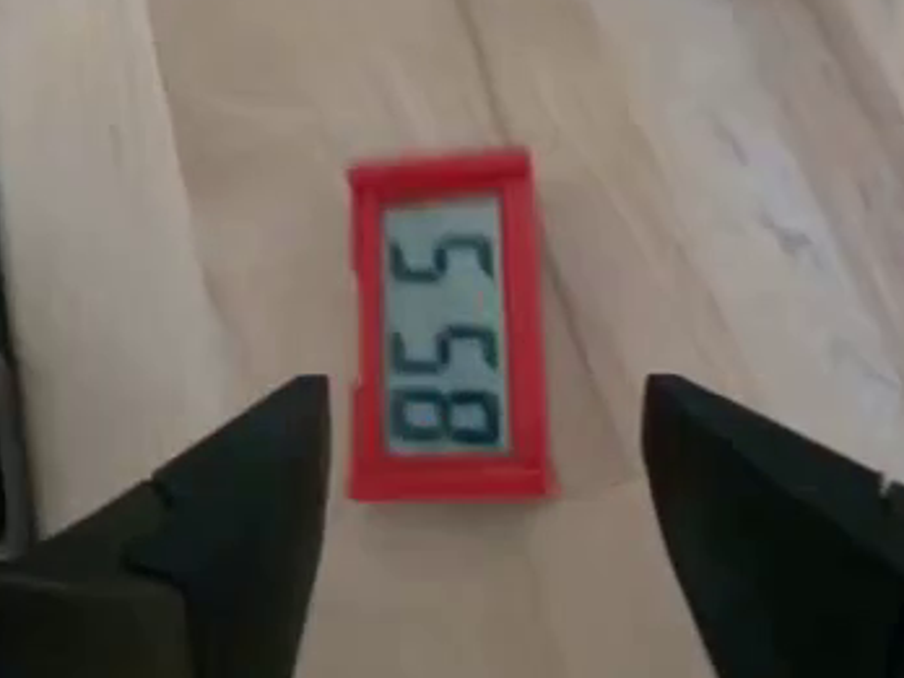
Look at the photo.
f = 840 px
> Jaw opening for the small red clock seen at (448, 393)? In cm, please. Answer in JSON.
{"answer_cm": 3.0}
> I'm curious how long the small red clock seen at (448, 393) is. In cm, please. Answer in JSON.
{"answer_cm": 5.8}
